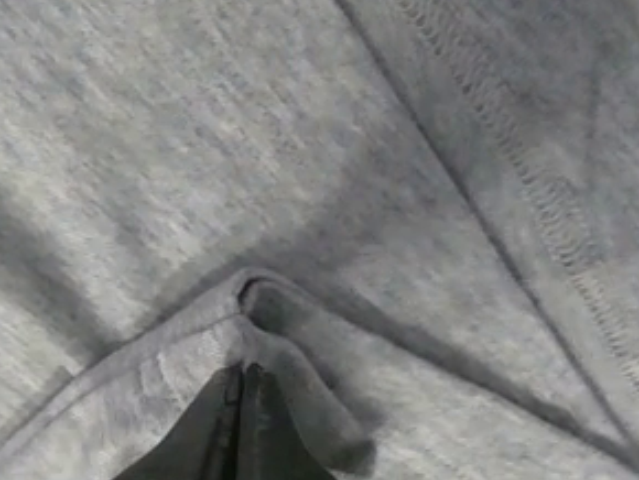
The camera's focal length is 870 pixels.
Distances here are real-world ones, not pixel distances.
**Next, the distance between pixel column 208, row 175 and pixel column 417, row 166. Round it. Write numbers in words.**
four centimetres

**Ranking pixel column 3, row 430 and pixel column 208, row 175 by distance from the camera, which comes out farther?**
pixel column 3, row 430

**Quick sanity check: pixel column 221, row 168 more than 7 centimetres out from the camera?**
yep

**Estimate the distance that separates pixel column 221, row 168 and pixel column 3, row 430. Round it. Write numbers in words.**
nine centimetres

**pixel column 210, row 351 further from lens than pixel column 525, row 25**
yep

